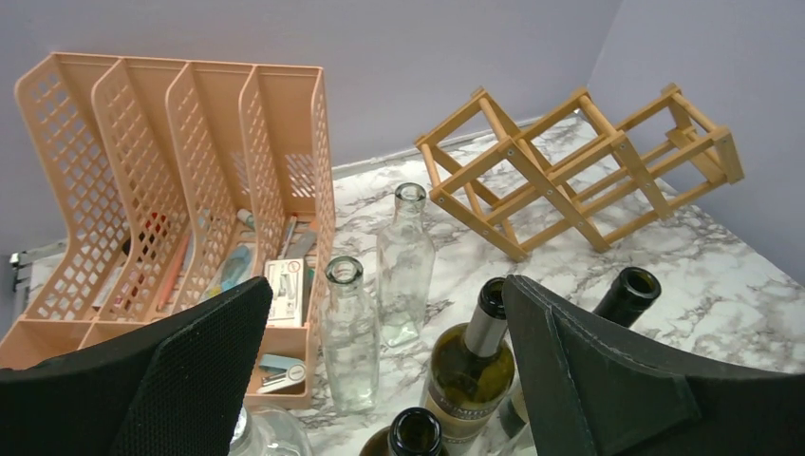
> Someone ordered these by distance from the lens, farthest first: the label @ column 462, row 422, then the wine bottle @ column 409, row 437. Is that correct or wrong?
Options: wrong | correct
correct
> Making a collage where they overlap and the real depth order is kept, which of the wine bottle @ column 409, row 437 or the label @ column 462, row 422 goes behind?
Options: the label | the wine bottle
the label
